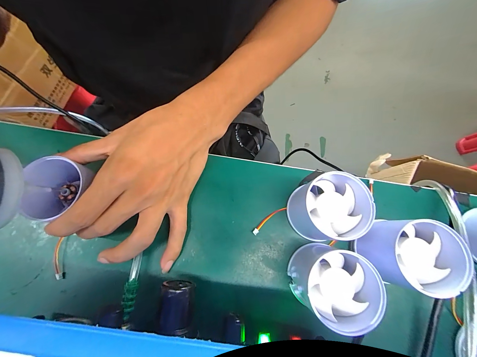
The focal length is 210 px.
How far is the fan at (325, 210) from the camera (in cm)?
17.7
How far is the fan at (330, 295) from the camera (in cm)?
16.0
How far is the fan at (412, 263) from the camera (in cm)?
16.4
